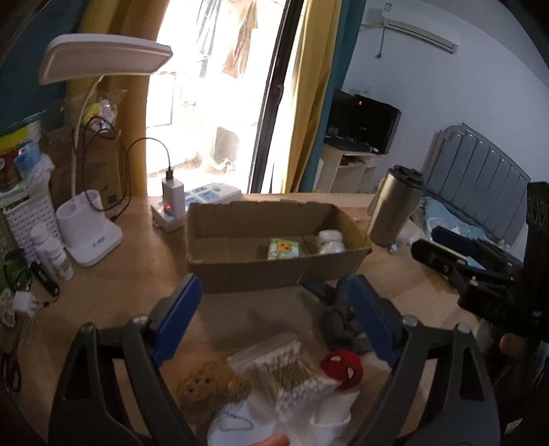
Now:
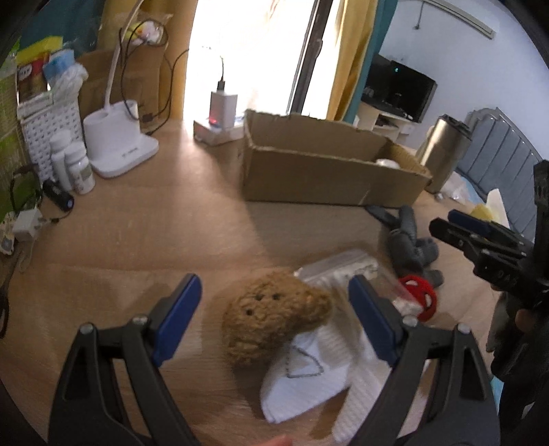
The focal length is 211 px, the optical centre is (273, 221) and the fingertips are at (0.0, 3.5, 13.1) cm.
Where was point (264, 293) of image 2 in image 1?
[199, 378]
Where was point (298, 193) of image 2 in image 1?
[235, 286]
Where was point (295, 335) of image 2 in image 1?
[225, 404]
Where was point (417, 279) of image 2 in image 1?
[342, 354]
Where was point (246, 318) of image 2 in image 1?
[189, 394]
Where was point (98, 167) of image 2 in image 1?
[74, 257]
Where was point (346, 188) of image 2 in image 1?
[278, 277]
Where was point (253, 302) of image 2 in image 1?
[193, 383]
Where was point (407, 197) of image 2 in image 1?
[346, 270]
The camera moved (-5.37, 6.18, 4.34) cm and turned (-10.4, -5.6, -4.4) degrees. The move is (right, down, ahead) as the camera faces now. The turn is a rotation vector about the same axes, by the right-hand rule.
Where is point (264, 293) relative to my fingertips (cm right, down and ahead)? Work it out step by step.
Same point in image 1: (199, 378)
Lens distortion: too large to triangulate
Depth ≈ 13.0 cm
Right of the camera ≈ -0.6 cm
Down from the camera ≈ 4.6 cm
Offset = (right, down, depth) − fingertips = (-0.6, 4.6, 13.0) − (0.0, 3.5, 13.1) = (-0.6, 1.1, -0.1) cm
Between the fingers? maybe
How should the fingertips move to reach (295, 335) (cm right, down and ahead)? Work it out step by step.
Same point in image 1: (225, 404)
Lens distortion: too large to triangulate
Depth ≈ 11.8 cm
Right of the camera ≈ 1.4 cm
Down from the camera ≈ 7.1 cm
Offset = (right, down, depth) − fingertips = (1.4, 7.1, 11.8) − (0.0, 3.5, 13.1) = (1.4, 3.6, -1.3) cm
Between the fingers? no
